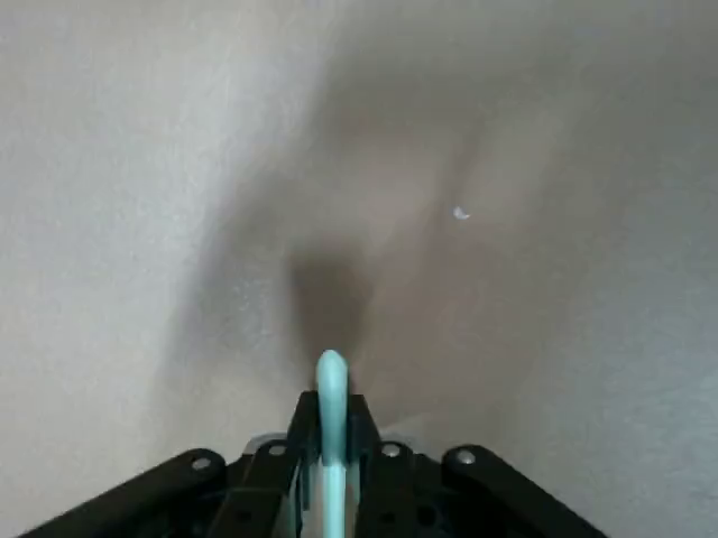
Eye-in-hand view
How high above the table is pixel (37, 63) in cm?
0.0 centimetres
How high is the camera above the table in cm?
13.5 centimetres
